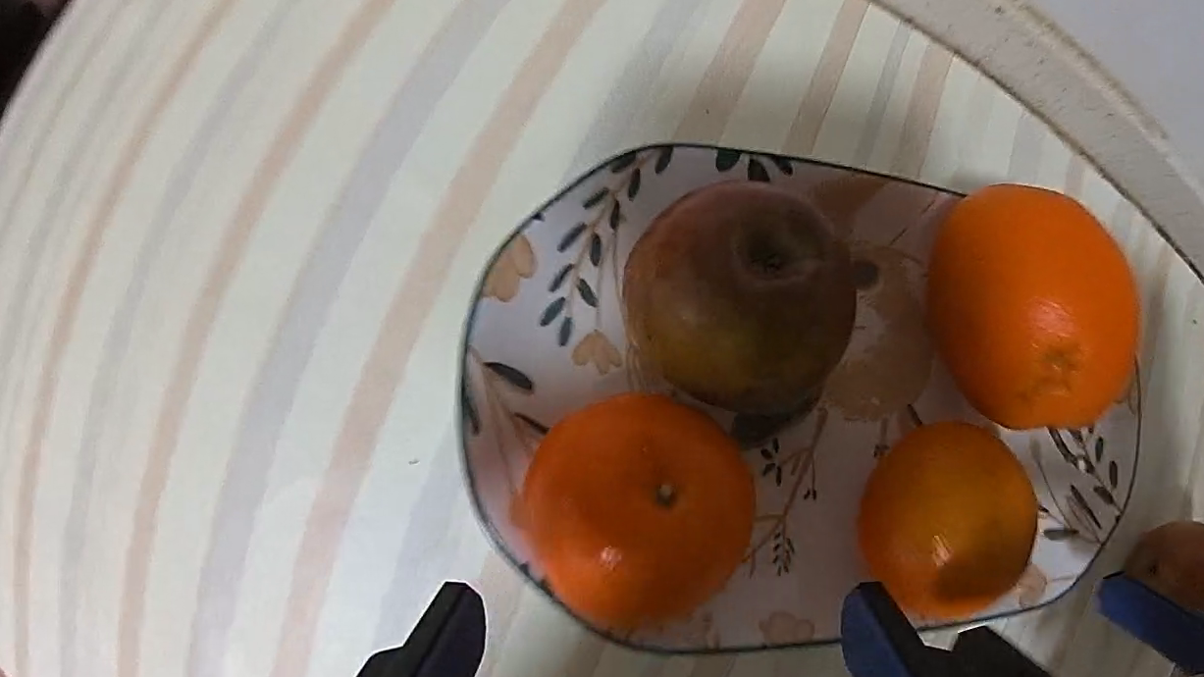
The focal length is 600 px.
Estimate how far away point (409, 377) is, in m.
0.187
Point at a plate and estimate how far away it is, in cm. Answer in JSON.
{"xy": [499, 274], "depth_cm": 16.3}
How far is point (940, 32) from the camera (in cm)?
21.3
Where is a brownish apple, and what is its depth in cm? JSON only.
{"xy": [740, 290], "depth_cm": 13.7}
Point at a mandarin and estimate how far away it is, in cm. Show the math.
Pixel: (639, 501)
Opposite edges: (549, 586), (724, 431)
Span in pixels = sqrt((724 - 549)^2 + (586 - 431)^2) = 234 px
Physical span: about 6.0 cm
Depth = focal length * physical span / span in pixels = 600 * 6.0 / 234 = 15.4 cm
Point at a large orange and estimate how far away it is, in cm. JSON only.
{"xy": [1034, 305], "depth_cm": 14.7}
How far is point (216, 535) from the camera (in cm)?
17.5
